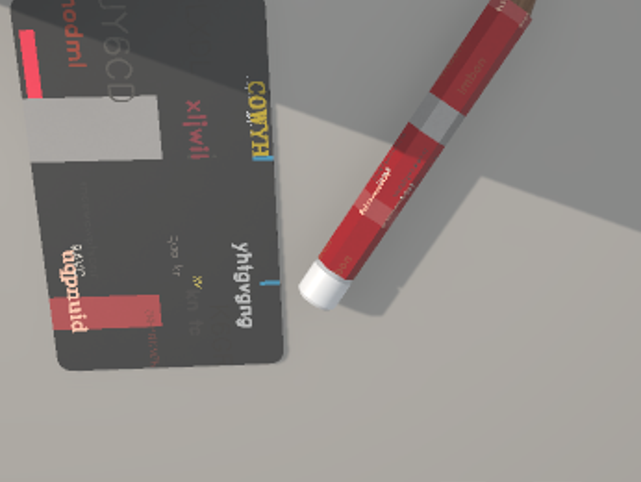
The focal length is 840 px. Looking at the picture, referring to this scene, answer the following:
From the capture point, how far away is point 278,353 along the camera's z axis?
0.203m

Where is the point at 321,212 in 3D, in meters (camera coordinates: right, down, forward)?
(0.000, -0.007, 0.195)

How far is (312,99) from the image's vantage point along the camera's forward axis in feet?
0.619

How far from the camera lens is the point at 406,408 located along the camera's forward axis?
0.208 meters

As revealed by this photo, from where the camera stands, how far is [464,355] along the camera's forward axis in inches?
8.03

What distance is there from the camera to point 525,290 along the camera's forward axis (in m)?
0.199

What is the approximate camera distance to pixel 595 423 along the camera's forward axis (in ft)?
0.683

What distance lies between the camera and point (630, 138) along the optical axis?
19.0 centimetres

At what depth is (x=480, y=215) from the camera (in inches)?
7.68

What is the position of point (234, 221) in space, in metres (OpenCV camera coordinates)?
(-0.020, -0.004, 0.195)
